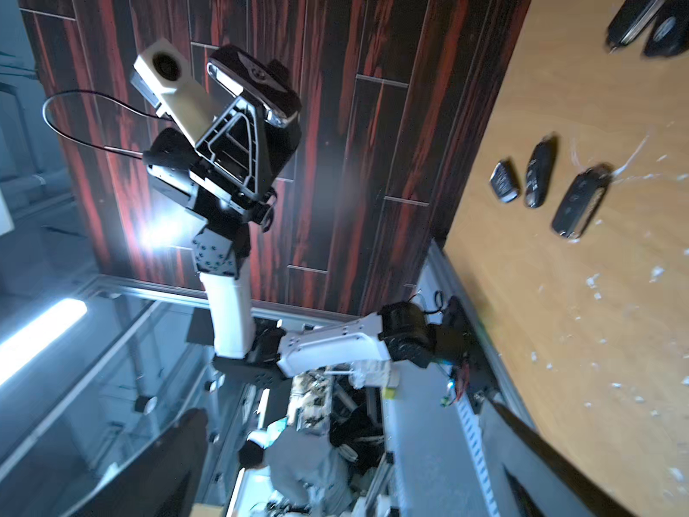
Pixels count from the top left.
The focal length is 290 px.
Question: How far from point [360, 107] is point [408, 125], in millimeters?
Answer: About 110 millimeters.

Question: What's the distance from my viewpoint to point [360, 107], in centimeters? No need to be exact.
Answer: About 62 centimeters.

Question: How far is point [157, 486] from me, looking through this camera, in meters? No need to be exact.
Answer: About 0.07 meters.

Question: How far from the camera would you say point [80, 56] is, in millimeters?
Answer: About 601 millimeters.

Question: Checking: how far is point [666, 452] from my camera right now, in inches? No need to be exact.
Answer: About 8 inches.

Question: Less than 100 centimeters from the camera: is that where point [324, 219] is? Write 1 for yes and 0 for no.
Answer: 1

